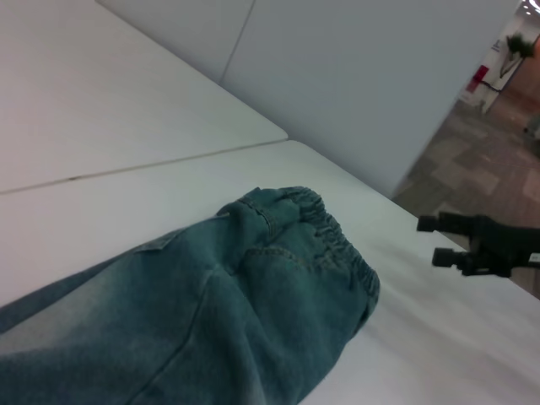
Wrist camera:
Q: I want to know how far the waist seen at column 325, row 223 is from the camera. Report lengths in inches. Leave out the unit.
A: 21.4
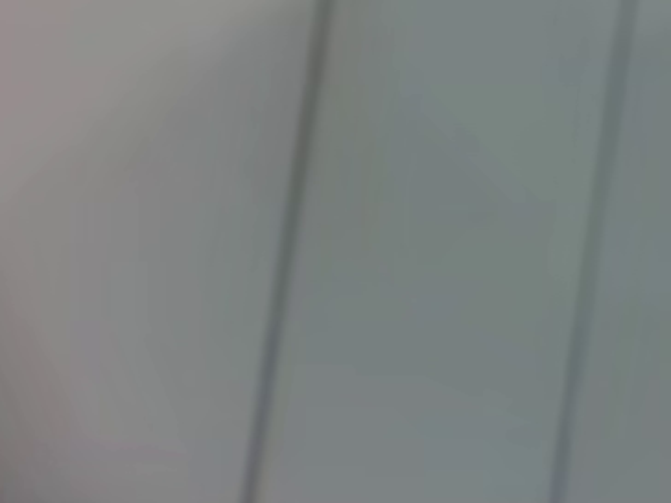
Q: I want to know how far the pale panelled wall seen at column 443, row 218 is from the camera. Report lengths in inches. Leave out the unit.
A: 40.9
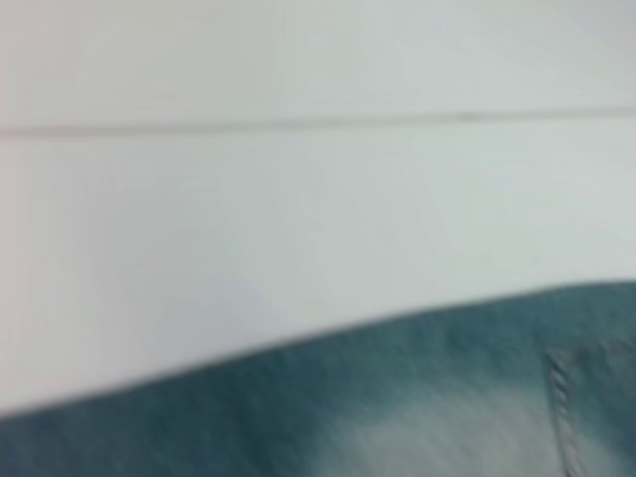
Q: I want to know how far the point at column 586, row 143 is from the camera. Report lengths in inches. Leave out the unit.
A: 21.9
